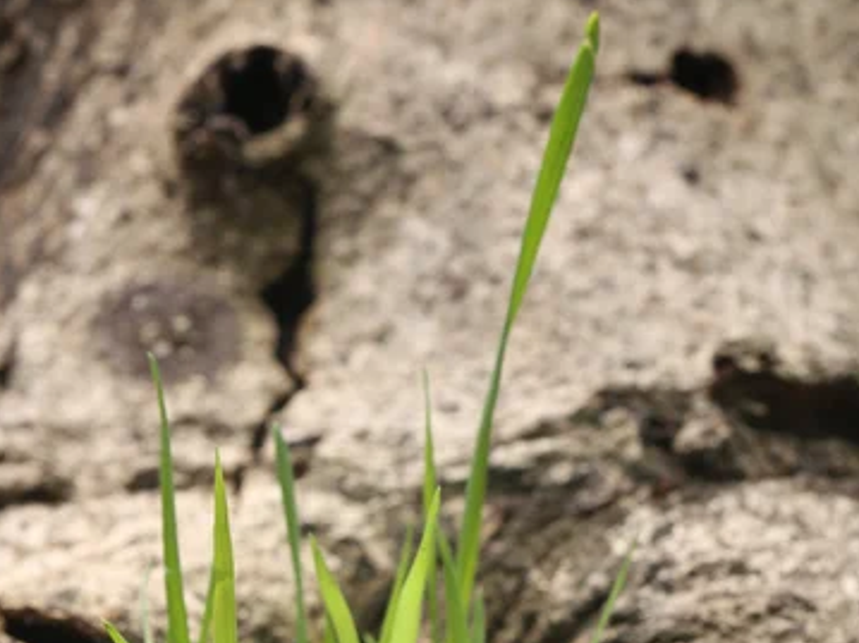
depth from camera for the green grass blade near (520, 283)
Options: 31.7 cm | 49.2 cm | 20.4 cm | 76.5 cm
Answer: 31.7 cm
